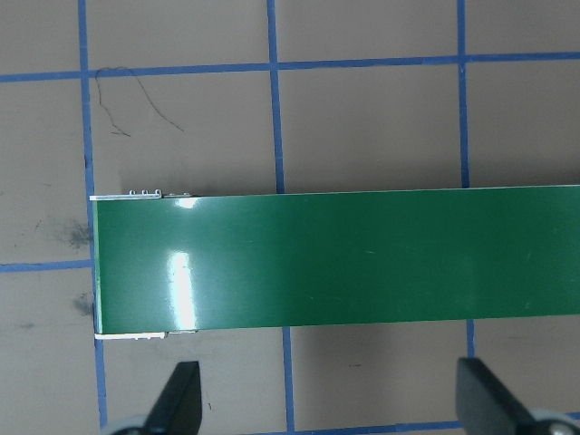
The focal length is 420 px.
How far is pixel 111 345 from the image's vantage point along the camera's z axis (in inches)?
21.15

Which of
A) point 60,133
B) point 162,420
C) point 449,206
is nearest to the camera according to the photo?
point 162,420

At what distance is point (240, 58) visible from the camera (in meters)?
0.535

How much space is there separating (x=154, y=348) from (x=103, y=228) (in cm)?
17.5

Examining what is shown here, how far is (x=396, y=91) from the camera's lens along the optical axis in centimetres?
54.1

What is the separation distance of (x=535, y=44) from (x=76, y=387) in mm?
743

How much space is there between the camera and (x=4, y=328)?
1.750 feet

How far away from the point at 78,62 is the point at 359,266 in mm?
433

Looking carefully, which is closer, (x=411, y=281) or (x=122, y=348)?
(x=411, y=281)

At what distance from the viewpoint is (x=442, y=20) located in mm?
541

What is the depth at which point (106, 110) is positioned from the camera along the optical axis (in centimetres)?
53.2

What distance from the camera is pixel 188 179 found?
53.6 cm

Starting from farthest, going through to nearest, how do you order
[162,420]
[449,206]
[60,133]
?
[60,133], [449,206], [162,420]

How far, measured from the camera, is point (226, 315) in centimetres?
47.1

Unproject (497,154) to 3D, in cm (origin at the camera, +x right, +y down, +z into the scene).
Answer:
(26.4, -7.9, 54.6)

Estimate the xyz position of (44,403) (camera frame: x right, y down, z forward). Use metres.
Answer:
(-0.323, 0.243, 0.536)

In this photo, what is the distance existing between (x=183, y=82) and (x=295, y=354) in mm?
378

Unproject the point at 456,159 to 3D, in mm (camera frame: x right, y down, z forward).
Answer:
(209, -72, 544)

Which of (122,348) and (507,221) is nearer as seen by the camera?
(507,221)

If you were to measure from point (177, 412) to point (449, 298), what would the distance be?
1.371 feet

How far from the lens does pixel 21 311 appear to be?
1.751 feet

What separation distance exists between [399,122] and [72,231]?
442 millimetres
